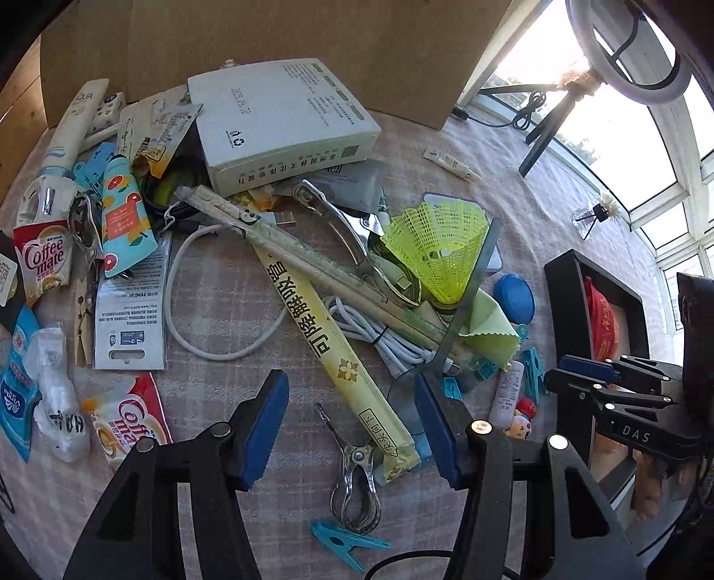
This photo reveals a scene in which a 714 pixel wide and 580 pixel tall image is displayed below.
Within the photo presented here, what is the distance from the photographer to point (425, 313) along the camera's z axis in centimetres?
16.9

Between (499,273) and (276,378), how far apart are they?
0.714 feet

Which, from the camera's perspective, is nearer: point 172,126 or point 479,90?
point 172,126

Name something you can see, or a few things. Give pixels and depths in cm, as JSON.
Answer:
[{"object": "metal clip", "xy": [357, 486], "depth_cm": 14.1}]

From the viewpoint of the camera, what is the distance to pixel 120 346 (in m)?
0.121

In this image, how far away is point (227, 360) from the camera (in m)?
0.145

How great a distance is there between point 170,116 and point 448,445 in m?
0.245

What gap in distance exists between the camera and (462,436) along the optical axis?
7.0 centimetres

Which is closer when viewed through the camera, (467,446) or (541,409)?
(467,446)

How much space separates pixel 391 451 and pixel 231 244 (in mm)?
159

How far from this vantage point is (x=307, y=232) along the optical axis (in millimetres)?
183

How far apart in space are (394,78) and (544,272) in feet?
0.891

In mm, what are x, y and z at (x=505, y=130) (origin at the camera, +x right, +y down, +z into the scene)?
(265, -297, 351)

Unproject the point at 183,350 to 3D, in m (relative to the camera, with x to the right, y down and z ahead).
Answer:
(-0.100, 0.029, 0.139)

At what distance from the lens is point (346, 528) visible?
12.5 centimetres

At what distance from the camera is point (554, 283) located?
9.58 inches

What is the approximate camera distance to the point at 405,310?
160 mm

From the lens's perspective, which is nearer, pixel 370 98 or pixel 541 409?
pixel 541 409
